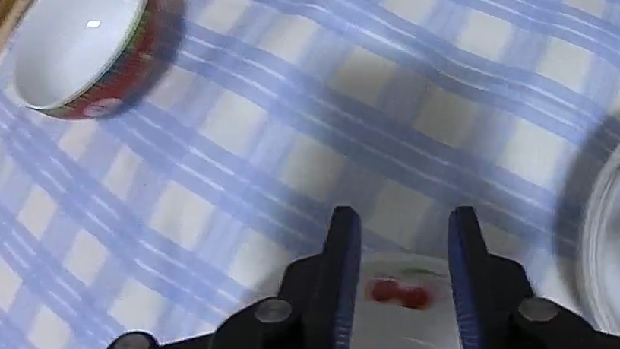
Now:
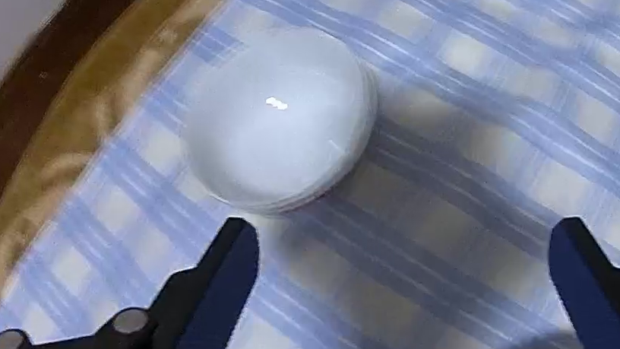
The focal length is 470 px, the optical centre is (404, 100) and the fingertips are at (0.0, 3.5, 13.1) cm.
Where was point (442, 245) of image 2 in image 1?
[234, 141]
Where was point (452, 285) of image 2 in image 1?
[241, 180]
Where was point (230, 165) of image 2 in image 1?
[54, 84]
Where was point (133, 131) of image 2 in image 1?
out of view
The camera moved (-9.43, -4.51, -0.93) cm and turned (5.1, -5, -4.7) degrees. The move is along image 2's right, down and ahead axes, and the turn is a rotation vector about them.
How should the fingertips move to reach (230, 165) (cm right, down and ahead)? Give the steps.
In image 1: (54, 84)
Lens distortion: too large to triangulate
Estimated depth ≈ 26.6 cm
Right of the camera ≈ -10.4 cm
Down from the camera ≈ 3.8 cm
From the fingertips = (right, down, depth) - fingertips = (-10.4, 3.8, 26.6) - (0.0, 3.5, 13.1) = (-10.4, 0.3, 13.5) cm
Would the fingertips close on that exact spot? no
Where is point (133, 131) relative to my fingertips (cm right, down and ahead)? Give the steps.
In image 1: out of view, so can't triangulate
Estimated depth ≈ 30.8 cm
Right of the camera ≈ -20.2 cm
Down from the camera ≈ 2.3 cm
From the fingertips = (right, down, depth) - fingertips = (-20.2, 2.3, 30.8) - (0.0, 3.5, 13.1) = (-20.2, -1.2, 17.7) cm
Would the fingertips close on that exact spot? no
